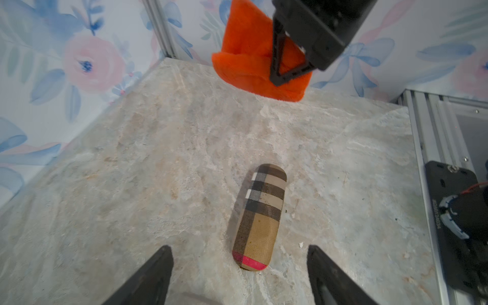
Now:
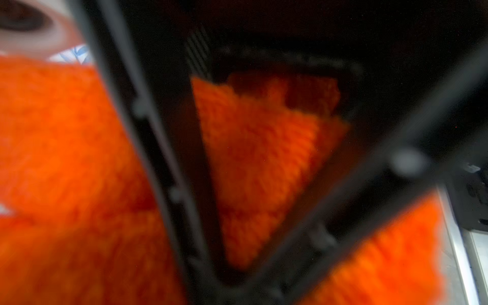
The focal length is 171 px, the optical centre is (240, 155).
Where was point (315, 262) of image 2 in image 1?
moved
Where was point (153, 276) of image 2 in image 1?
moved
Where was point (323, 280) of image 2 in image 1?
moved
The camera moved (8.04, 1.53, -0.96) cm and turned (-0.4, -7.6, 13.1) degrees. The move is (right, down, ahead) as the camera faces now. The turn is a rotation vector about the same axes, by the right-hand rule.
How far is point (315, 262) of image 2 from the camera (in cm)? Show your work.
Same point in image 1: it moved, so can't triangulate
Depth by eye ≈ 6.9 cm
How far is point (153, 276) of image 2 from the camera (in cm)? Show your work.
Same point in image 1: it moved, so can't triangulate
Depth by eye ≈ 7.1 cm
